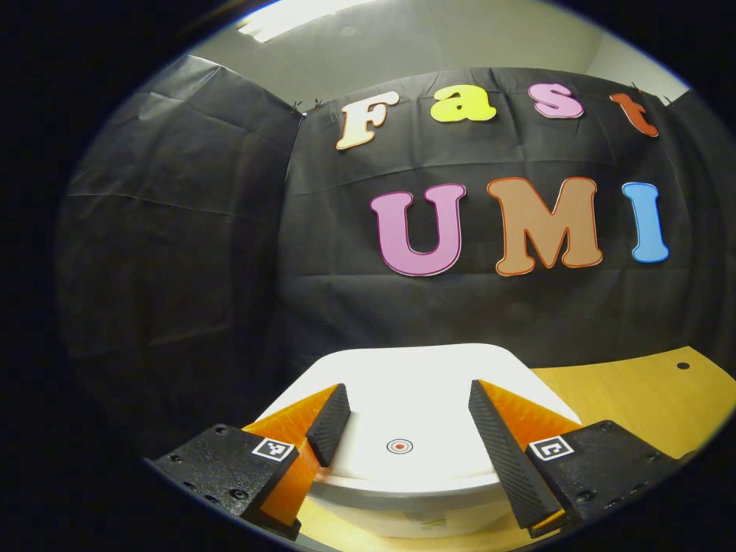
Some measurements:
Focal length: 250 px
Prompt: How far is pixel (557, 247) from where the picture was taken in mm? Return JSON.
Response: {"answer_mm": 493}

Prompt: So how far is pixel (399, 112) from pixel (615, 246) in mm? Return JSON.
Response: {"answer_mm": 895}

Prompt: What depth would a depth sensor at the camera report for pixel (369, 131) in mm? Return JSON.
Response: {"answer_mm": 764}

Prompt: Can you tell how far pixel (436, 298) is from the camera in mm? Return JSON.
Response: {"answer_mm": 679}

